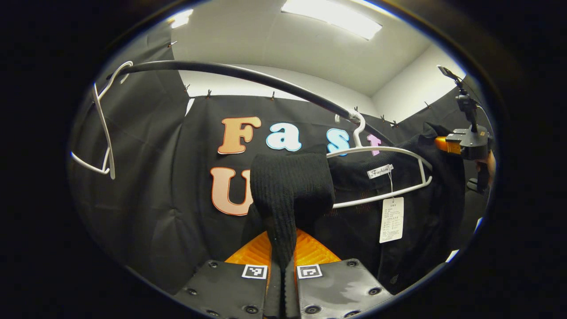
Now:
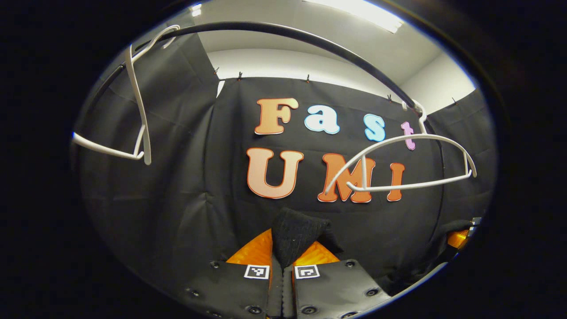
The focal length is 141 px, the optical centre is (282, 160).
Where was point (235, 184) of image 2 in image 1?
[202, 202]
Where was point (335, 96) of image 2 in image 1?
[299, 113]
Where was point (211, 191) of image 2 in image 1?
[179, 208]
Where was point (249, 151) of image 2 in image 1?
[212, 170]
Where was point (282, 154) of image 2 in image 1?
[244, 173]
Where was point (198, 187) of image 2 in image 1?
[167, 203]
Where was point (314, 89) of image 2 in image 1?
[278, 106]
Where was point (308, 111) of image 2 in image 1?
[271, 130]
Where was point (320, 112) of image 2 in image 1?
[282, 130]
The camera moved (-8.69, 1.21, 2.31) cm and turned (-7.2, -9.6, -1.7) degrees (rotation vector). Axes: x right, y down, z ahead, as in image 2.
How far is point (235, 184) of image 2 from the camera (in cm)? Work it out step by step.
Same point in image 1: (202, 202)
Lens distortion: too large to triangulate
Depth ≈ 80.1 cm
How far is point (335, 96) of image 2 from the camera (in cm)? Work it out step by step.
Same point in image 1: (299, 113)
Lens distortion: too large to triangulate
Depth ≈ 87.5 cm
